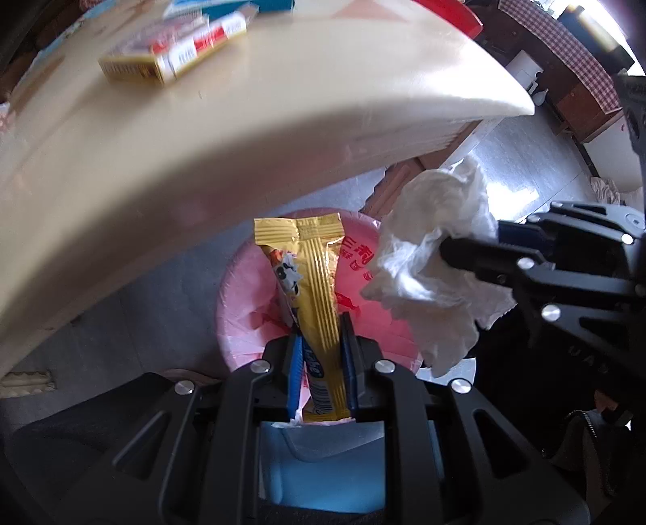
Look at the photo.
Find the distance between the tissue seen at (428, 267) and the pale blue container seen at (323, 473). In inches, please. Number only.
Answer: 13.0
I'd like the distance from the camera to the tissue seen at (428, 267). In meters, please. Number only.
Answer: 0.112
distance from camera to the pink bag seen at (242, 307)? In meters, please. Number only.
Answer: 0.302
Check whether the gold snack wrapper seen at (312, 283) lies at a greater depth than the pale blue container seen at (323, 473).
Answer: No
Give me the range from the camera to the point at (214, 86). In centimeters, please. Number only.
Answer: 9.6
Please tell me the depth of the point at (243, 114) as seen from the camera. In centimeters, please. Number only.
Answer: 9.3
